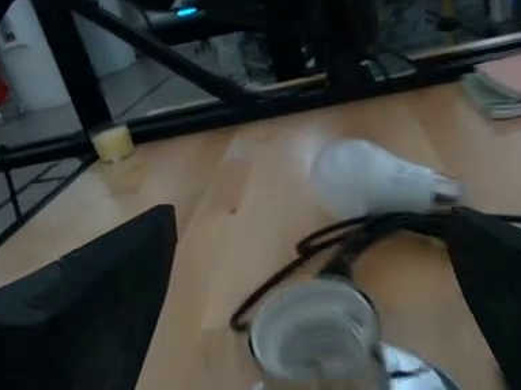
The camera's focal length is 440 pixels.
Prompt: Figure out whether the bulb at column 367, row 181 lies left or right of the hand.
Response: right

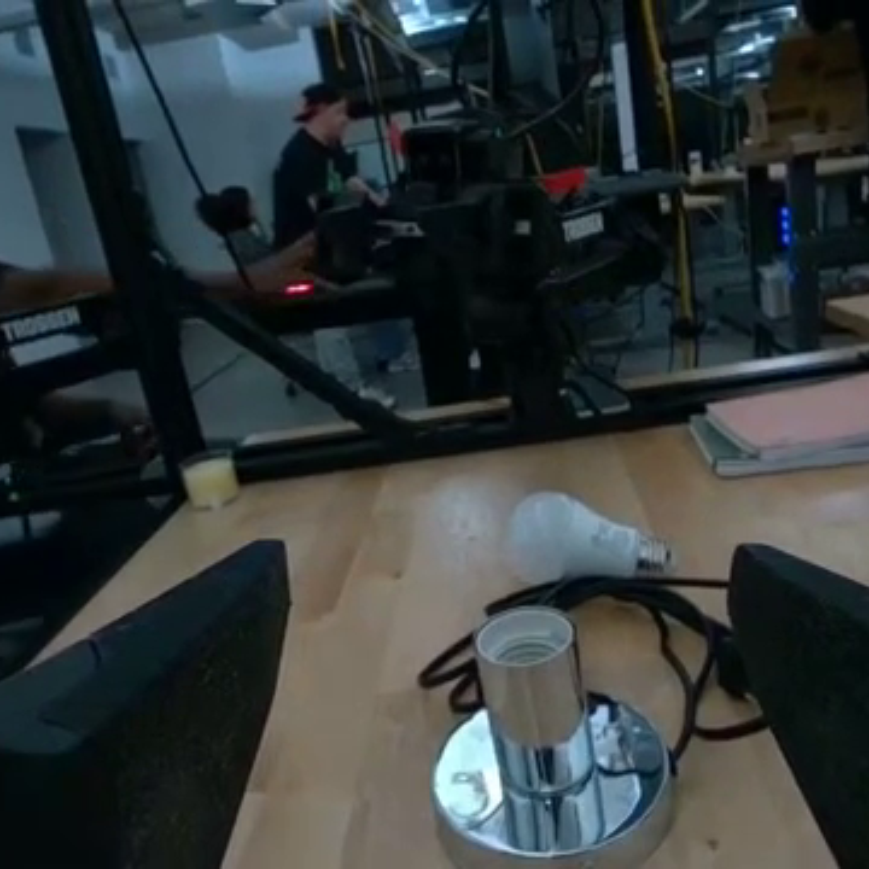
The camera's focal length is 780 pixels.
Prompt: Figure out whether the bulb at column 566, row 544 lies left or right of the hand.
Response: right

